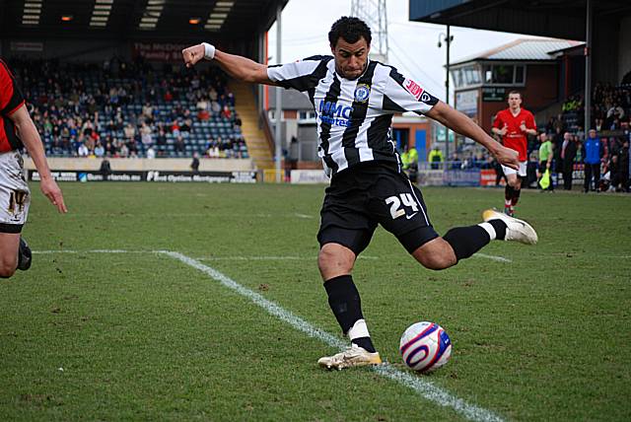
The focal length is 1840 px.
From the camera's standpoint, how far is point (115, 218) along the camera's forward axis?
3280 cm

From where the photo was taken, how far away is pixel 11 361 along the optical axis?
1027 cm

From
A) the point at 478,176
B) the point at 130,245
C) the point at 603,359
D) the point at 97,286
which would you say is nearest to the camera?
the point at 603,359

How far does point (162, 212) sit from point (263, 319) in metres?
23.7

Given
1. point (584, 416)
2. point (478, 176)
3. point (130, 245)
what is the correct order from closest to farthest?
point (584, 416) < point (130, 245) < point (478, 176)

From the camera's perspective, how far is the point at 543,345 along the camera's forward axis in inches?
435

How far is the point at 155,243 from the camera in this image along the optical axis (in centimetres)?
2408

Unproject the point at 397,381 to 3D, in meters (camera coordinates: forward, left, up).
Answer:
(9.45, -0.42, -0.87)

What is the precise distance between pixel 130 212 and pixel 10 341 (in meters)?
24.9

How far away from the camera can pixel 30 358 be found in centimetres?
1042

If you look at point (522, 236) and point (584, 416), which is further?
point (522, 236)

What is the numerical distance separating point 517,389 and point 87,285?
26.6 ft

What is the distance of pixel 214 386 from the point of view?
9.07m

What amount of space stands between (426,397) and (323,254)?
2075mm

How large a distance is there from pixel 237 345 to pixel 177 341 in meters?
0.44

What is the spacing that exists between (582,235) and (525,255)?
5.31 m

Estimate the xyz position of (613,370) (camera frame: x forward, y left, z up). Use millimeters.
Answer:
(9721, -1576, -841)

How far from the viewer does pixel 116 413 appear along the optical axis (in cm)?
811

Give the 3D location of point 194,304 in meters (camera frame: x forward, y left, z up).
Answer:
(14.37, 0.94, -0.73)

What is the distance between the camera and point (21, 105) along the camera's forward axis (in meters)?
10.8

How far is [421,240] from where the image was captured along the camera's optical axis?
1062 centimetres

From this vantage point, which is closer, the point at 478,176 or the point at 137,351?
the point at 137,351

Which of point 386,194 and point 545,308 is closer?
point 386,194
